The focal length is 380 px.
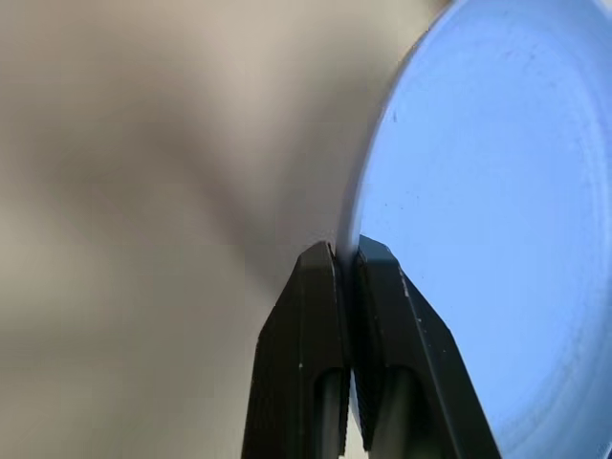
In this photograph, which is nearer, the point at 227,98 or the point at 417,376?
the point at 417,376

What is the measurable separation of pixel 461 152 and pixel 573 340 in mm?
120

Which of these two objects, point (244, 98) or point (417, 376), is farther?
point (244, 98)

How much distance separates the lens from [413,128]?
0.122 metres

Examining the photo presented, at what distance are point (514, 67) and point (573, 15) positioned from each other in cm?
3.2

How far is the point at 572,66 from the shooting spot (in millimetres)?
159

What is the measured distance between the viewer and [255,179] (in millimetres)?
154

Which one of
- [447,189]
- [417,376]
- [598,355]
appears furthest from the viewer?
[598,355]

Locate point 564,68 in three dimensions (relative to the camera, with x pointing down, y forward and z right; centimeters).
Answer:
(-6.8, 15.8, 11.1)

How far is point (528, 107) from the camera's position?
154 millimetres

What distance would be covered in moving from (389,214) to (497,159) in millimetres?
62

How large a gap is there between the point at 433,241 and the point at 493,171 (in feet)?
0.141

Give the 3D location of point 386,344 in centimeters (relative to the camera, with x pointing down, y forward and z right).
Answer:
(1.9, 6.3, 1.4)

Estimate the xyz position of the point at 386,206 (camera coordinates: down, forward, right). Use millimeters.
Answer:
(-7, 117, 27)

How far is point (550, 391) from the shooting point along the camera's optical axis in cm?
17.0

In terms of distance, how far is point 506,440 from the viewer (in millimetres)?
147

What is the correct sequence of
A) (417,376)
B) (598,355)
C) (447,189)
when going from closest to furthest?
(417,376), (447,189), (598,355)

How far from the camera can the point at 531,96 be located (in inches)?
6.05

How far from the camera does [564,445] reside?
16.0cm

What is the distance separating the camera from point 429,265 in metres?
0.128

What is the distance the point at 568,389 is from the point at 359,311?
16.1cm

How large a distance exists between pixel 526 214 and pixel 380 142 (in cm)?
10.5
